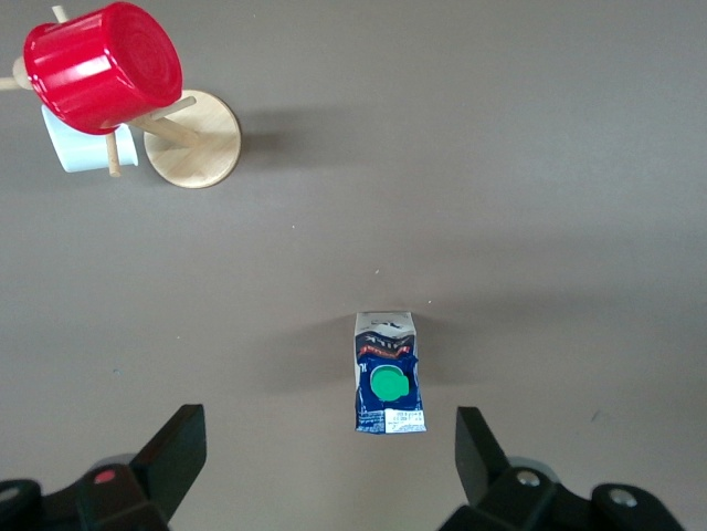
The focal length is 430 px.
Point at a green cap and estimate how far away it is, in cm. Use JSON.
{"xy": [389, 382], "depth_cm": 40.3}
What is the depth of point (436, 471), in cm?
63.7
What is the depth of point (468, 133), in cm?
56.6
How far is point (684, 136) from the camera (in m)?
0.56
